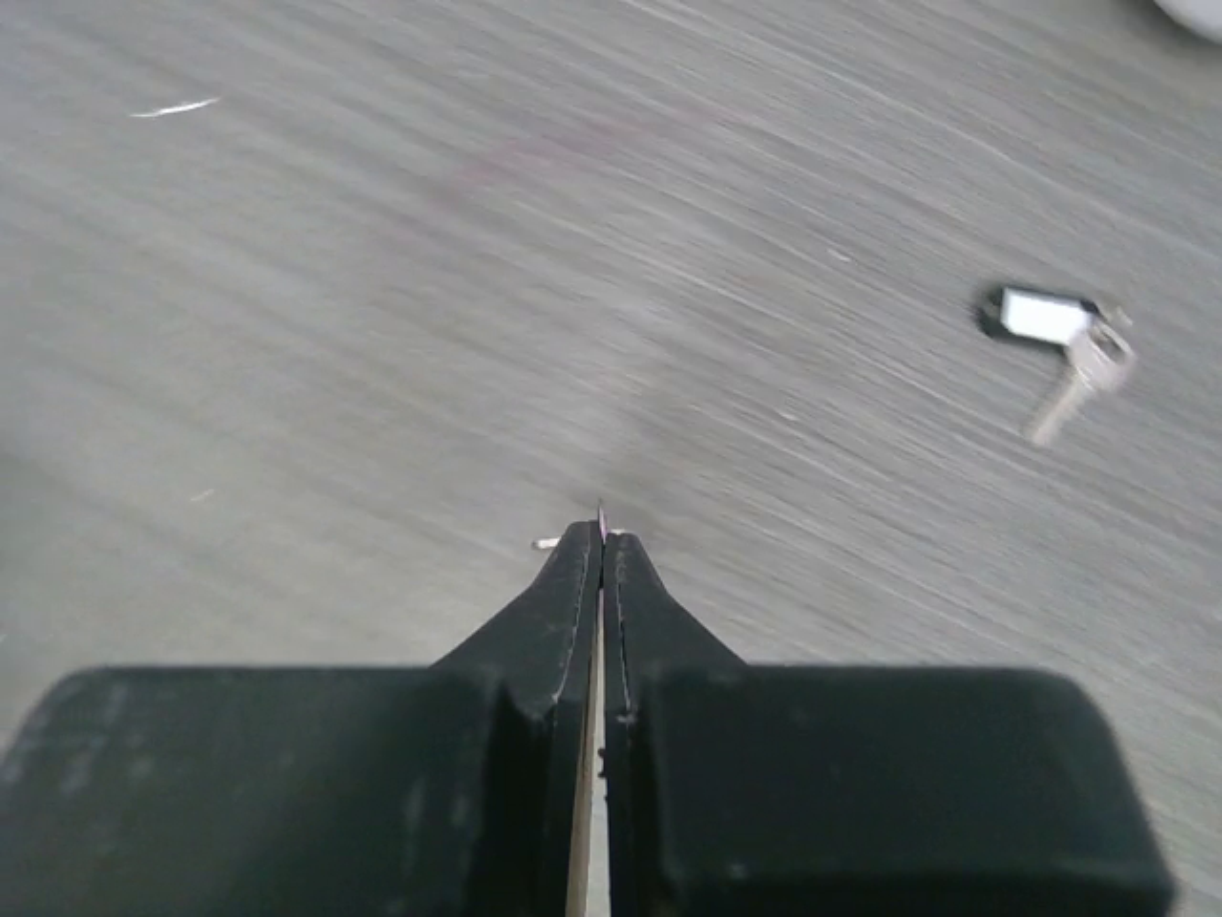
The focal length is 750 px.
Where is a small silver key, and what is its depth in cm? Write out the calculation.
Location: (1100, 358)
Endpoints: (1027, 432), (1122, 337)
Span in the image = sqrt((1122 - 1027)^2 + (432 - 337)^2) = 134 px
Real span ≈ 5.2 cm
Depth = focal length * real span / span in the image = 750 * 5.2 / 134 = 29.1 cm
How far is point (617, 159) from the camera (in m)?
0.281
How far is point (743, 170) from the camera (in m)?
0.281
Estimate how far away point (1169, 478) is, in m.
0.273
